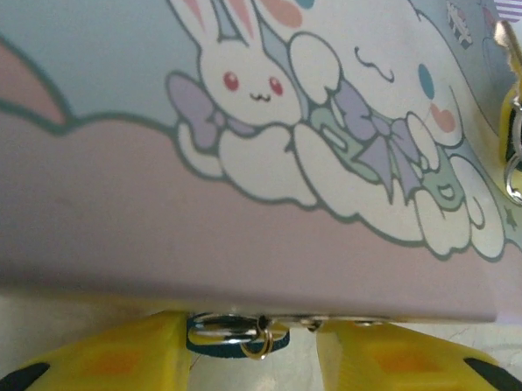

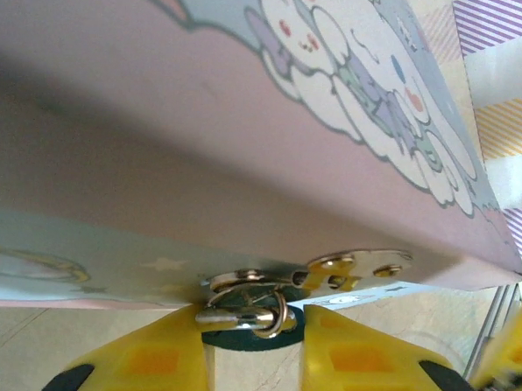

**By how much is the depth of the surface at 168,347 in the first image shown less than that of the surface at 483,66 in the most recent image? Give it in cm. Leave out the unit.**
48.3

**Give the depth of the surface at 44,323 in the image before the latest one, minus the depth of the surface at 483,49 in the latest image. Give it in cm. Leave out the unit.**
-46.8

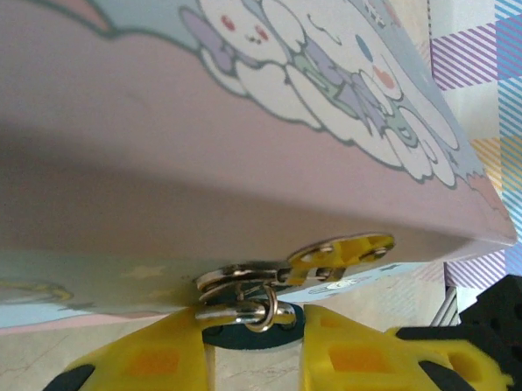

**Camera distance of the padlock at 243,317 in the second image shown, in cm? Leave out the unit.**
7.3

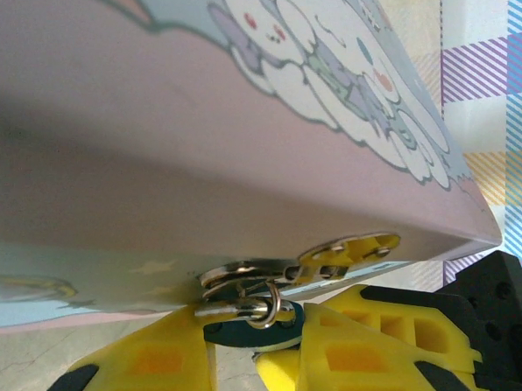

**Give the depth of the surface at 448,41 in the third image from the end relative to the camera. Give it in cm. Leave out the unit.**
46.0

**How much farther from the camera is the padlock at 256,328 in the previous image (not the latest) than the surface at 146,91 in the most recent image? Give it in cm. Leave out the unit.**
4.1

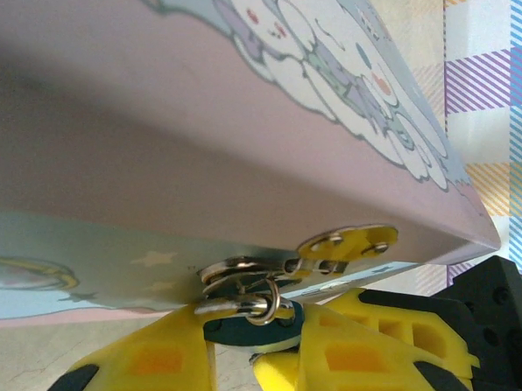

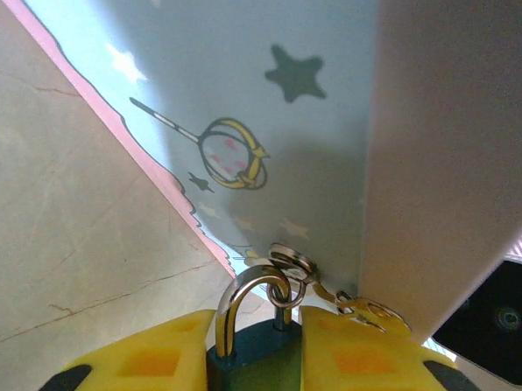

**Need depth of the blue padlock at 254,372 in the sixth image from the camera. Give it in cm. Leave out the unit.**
7.6

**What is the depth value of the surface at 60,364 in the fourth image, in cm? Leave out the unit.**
13.0

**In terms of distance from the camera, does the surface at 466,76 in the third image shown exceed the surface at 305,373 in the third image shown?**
Yes

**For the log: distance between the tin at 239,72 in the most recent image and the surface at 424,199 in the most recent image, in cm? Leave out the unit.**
3.0

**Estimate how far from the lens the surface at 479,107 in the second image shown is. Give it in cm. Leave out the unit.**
57.2

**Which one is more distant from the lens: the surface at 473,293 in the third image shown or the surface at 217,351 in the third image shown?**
surface at 473,293 in the third image shown

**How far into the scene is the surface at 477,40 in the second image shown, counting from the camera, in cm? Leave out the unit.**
55.0

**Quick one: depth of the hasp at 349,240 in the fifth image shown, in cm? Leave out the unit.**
7.1

